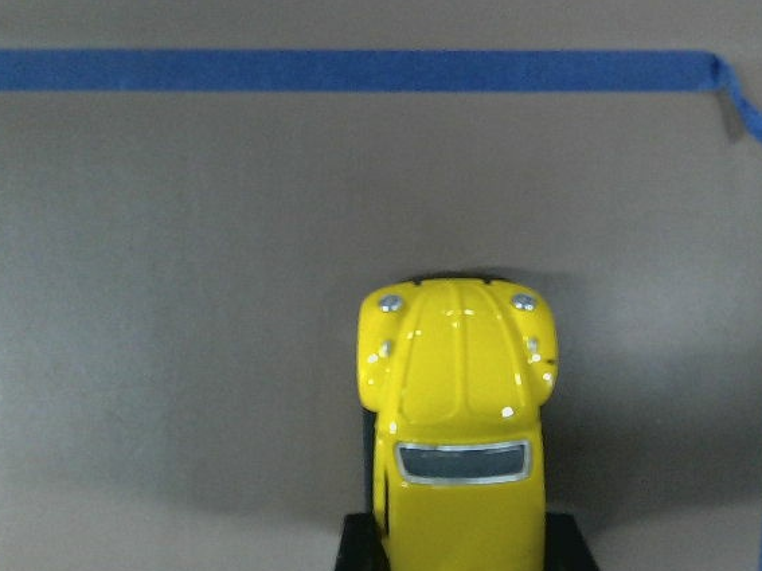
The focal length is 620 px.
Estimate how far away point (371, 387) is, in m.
0.14
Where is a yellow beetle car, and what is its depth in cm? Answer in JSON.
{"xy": [456, 427], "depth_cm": 13.6}
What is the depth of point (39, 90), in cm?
16.0
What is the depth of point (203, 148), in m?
0.16
